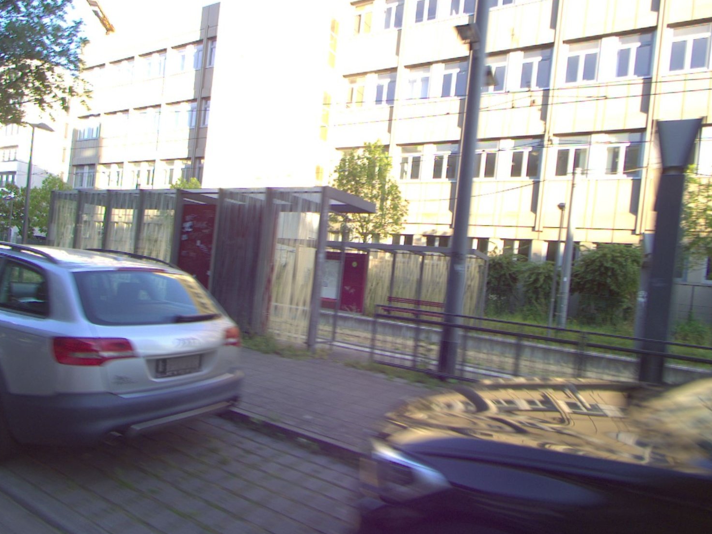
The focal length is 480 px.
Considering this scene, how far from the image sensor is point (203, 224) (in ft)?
31.1

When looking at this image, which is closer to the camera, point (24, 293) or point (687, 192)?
point (24, 293)

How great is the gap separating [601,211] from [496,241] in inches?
200

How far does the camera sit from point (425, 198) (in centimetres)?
2856

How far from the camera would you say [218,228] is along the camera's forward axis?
9.06 meters

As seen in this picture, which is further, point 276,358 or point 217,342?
point 276,358

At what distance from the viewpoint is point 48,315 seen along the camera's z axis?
10.0 feet

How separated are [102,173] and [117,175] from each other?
1.74 metres

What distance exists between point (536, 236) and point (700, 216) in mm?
9351

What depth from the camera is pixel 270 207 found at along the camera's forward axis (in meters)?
8.52

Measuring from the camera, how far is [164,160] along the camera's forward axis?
4021cm

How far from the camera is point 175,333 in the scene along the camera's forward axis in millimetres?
3319

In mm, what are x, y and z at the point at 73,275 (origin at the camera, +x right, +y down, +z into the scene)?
(-1915, 55, 3140)

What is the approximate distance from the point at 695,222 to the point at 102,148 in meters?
46.3

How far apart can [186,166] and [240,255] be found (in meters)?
33.1

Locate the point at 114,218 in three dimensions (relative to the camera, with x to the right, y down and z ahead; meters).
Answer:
(-5.51, -1.06, 10.65)

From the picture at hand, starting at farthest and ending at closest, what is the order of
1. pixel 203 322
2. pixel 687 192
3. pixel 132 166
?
pixel 132 166 → pixel 687 192 → pixel 203 322

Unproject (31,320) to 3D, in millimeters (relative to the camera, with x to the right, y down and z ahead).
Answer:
(-2129, 334, 3018)

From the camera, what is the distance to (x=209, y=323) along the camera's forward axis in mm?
3719

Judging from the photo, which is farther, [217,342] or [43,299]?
[217,342]

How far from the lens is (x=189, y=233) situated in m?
9.70

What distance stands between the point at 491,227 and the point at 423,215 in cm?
395

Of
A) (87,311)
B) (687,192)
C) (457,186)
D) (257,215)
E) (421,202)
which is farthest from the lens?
(421,202)
